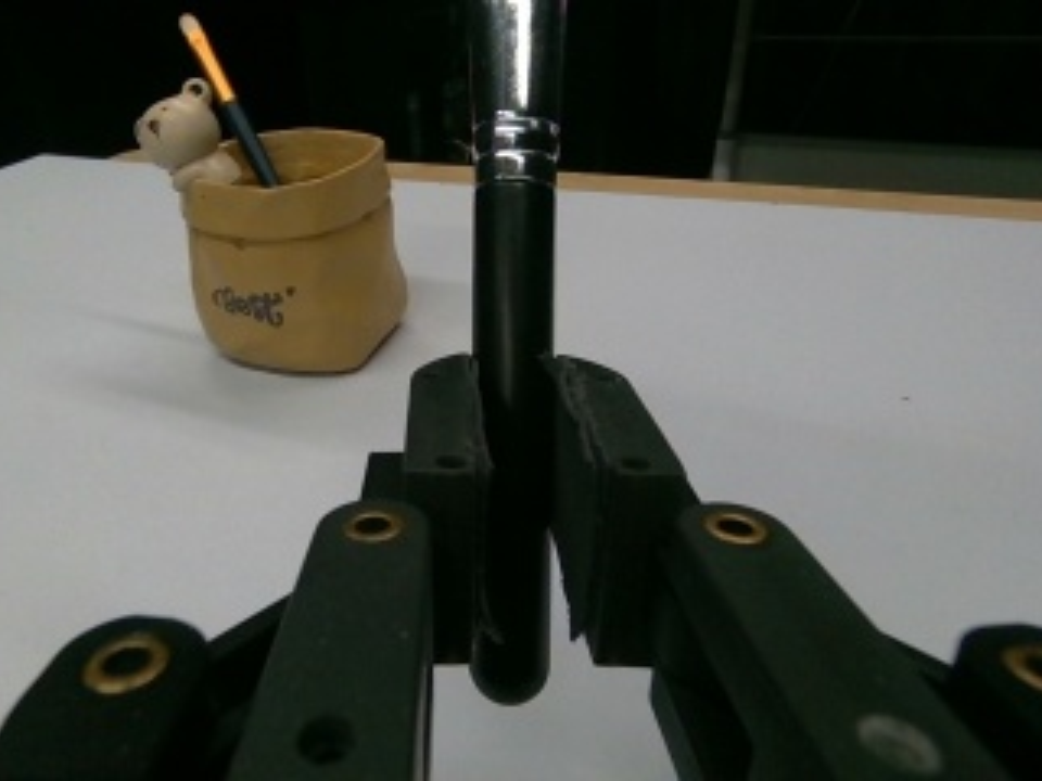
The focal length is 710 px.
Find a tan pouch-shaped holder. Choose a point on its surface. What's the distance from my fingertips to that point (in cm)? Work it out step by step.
Where the fingertips would meet: at (507, 431), depth ≈ 11.2 cm
Tan pouch-shaped holder: at (294, 258), depth ≈ 24.6 cm
Ahead = object depth − fingertip depth = 24.6 − 11.2 = 13.4 cm
Right of the fingertips ≈ -6.3 cm
Down from the fingertips ≈ -5.2 cm
Straight-line distance = √(ahead² + right² + down²) = √(13.4² + (-6.3)² + (-5.2)²) = 15.7 cm
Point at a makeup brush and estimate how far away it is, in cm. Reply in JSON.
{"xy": [512, 294], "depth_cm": 8.8}
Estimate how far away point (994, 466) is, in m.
0.20
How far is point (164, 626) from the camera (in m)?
0.06
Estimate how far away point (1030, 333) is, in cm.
25.3
